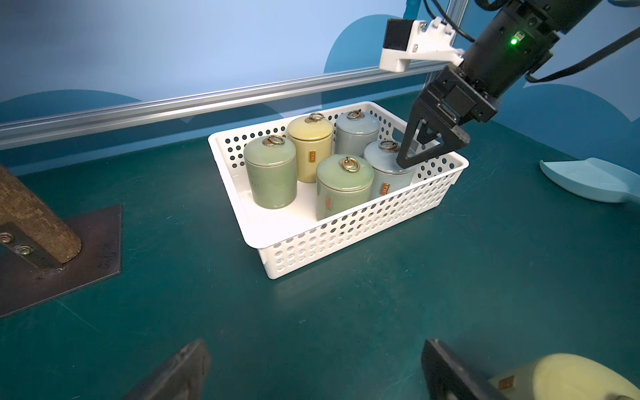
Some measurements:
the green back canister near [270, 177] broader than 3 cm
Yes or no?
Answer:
Yes.
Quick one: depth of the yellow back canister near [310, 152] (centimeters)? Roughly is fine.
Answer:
38 cm.
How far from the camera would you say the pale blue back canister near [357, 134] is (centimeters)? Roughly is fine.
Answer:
37 cm.
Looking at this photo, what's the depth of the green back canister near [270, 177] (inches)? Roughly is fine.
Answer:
13 in.
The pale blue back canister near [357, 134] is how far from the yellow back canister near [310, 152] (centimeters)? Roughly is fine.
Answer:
8 cm.
